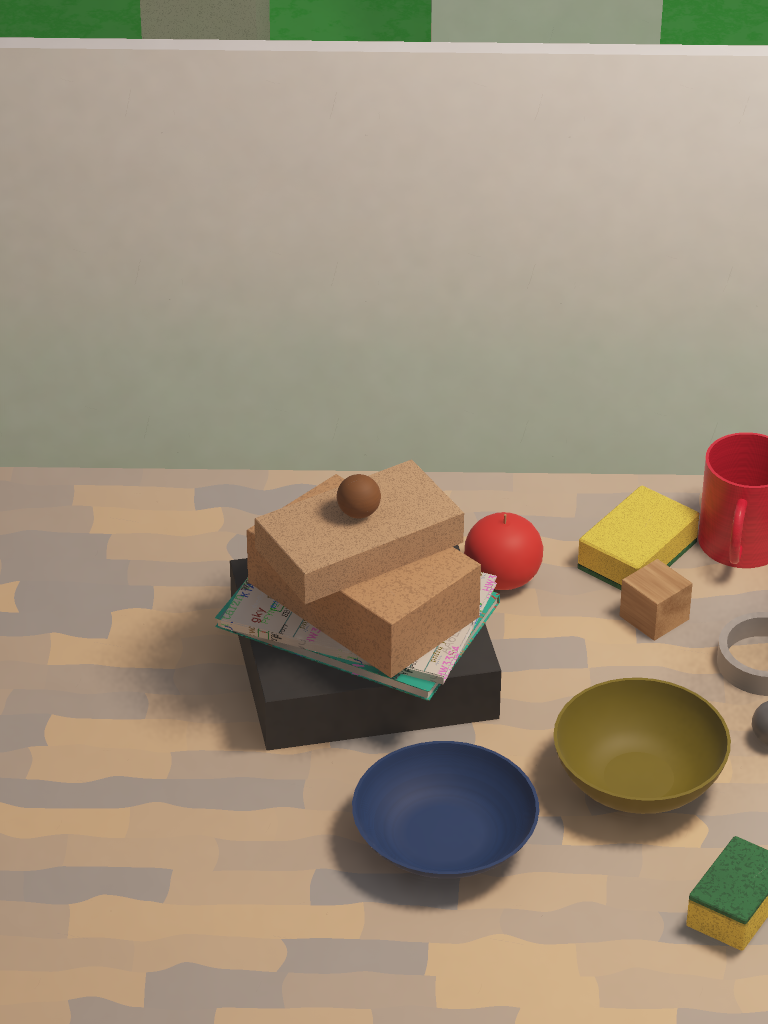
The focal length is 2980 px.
Operator: Between the mug @ (736,501) and the bowl @ (641,744), how far is it, in feet?
Robot: 0.9
Operator: Checking: how far is the sponge @ (732,895) from my camera right now, in feet?
Robot: 8.3
Operator: Estimate the distance that separates the sponge @ (732,895) and point (432,162). Use feet.
Robot: 2.9
Operator: Not the pixel distance, the real one: how far is point (167,774) from point (577,333), in feet?
Robot: 2.4
Operator: Depth check: which is nearer the camera, point (269,145) or point (365,836)?
Robot: point (365,836)
